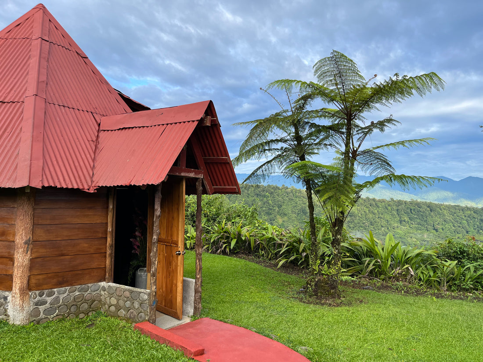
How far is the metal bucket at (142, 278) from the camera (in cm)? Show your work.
Opposite edges: (141, 267), (141, 288)
Real size ≈ 37.8 cm
Size in the image = 288 - 267 = 21 px
Focal length ≈ 310 px
Depth = focal length · real size / size in the image = 310 · 37.8 / 21 = 558.0 cm
